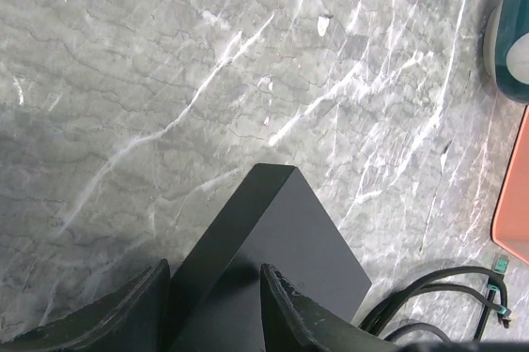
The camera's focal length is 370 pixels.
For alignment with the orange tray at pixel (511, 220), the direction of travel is right.
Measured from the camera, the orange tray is 38.5cm away.
